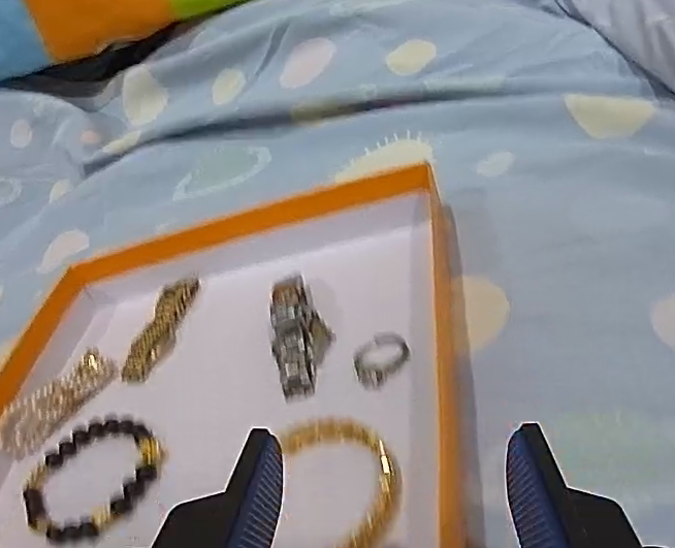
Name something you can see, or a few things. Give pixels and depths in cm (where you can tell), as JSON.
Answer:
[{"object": "silver watch", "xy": [298, 334], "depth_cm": 25.2}, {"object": "orange-rimmed white tray", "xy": [440, 384]}, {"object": "black bead bracelet", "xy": [92, 484]}, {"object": "gold bangle", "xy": [350, 515]}, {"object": "silver ring", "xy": [383, 360]}]

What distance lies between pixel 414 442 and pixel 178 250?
0.176 m

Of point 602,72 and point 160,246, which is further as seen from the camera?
point 602,72

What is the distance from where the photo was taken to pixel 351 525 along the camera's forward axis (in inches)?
6.99

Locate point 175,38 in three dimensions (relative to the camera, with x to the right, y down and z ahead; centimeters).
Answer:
(-14.9, -21.2, 53.9)

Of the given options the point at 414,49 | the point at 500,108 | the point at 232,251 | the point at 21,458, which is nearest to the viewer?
the point at 21,458

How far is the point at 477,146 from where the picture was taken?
0.336 meters

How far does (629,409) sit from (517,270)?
8.4 centimetres

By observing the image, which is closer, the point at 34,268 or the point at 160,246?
the point at 160,246

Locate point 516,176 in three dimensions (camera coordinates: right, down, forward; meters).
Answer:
(0.087, -0.048, 0.300)

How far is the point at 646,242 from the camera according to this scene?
0.747 feet

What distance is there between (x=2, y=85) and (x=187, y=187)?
1.025 feet

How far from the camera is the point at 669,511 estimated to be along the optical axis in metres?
0.141

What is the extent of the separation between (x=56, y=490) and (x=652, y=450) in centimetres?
22.2

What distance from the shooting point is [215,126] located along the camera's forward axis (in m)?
0.452

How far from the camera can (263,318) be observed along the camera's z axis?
281 millimetres

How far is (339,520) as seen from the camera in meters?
0.181

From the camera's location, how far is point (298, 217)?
302 millimetres
